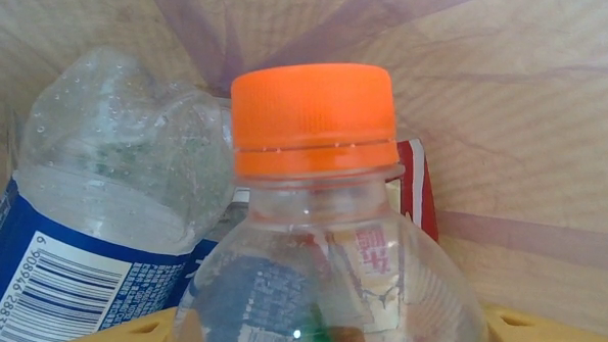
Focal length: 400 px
Which of the orange cap at [314, 118] or the crushed blue-labelled bottle at [112, 201] would a ball rolled straight from the camera at constant speed take longer to hit, if aimed at each in turn?

The crushed blue-labelled bottle

With a depth crop keeping only points closer than some threshold, which of the crushed blue-labelled bottle at [112, 201] or the orange cap at [314, 118] could be kept while the other is removed?

The orange cap

If the robot turned its wrist camera as little as possible so that the crushed blue-labelled bottle at [112, 201] ended up dead centre, would it turn right or left?

Left

Compared with the orange cap at [314, 118], which side edge of the frame is the crushed blue-labelled bottle at [112, 201] closer to, left or right?

Left

